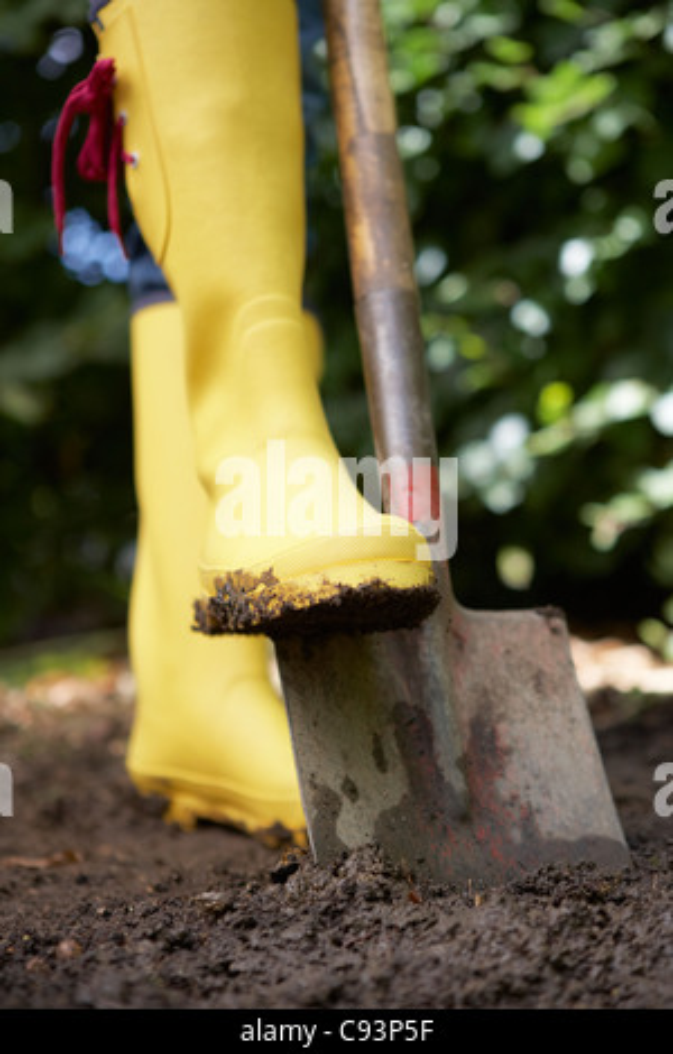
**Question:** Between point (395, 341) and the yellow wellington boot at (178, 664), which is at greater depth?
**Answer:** The yellow wellington boot at (178, 664) is the farther one.

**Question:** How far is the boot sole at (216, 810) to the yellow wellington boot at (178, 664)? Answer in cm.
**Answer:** ~10.3 centimetres

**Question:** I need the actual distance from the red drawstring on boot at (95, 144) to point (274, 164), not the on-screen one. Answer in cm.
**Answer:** That's roughly 11.7 centimetres.

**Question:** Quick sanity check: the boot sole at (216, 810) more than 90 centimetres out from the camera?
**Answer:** Yes

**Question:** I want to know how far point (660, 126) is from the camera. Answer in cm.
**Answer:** About 149.9 centimetres from the camera.

